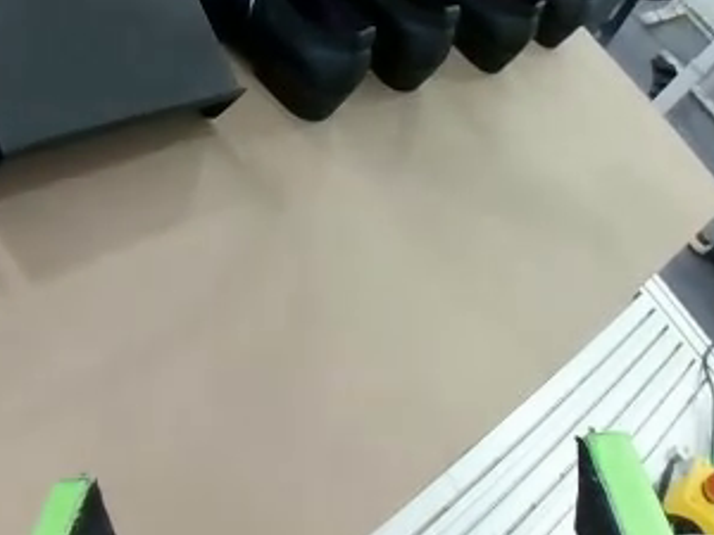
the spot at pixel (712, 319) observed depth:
250.5 centimetres
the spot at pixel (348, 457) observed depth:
61.3 centimetres
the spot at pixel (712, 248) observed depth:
271.6 centimetres
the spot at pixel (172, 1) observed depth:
66.0 centimetres
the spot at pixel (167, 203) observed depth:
65.4 centimetres
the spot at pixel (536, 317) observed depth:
79.4 centimetres
